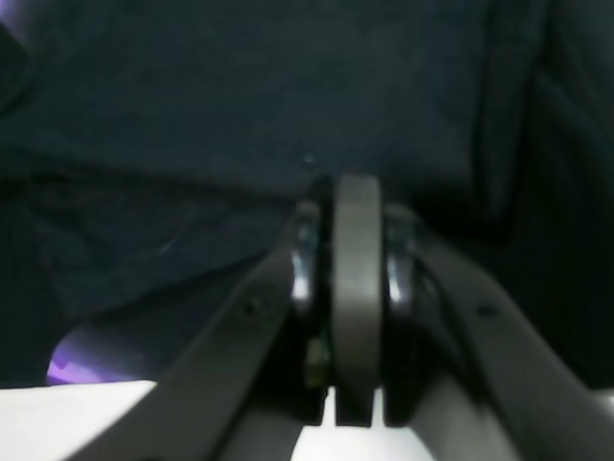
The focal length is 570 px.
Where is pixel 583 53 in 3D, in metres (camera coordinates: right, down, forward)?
(0.079, -0.050, 0.157)

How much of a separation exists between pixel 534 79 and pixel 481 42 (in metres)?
0.019

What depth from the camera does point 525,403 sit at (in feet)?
0.206

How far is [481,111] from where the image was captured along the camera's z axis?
16.1 cm

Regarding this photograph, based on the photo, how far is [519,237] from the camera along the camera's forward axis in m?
0.159

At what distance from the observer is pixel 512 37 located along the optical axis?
6.28 inches

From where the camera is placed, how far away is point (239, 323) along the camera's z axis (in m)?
0.083

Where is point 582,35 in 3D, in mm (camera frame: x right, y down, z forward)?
(79, -56, 159)

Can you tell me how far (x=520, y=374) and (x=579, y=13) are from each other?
133 mm

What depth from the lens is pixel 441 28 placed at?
6.71 inches

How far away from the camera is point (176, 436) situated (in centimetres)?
6.2

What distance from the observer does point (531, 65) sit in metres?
0.157

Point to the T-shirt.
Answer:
(271, 51)
